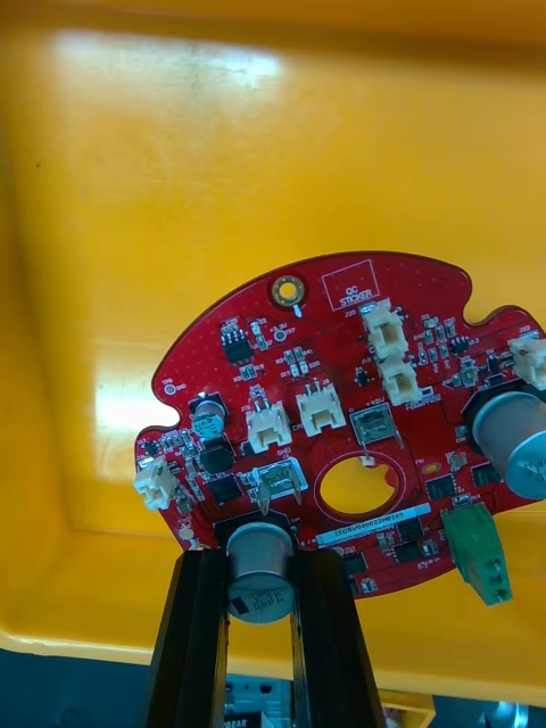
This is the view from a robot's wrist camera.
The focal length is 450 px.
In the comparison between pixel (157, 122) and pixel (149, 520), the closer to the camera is pixel (157, 122).
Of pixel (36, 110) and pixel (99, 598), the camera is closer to pixel (36, 110).
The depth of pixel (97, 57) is sixteen centimetres.
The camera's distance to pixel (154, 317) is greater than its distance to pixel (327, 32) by five centimetres.
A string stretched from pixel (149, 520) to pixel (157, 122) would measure twenty-two centimetres.
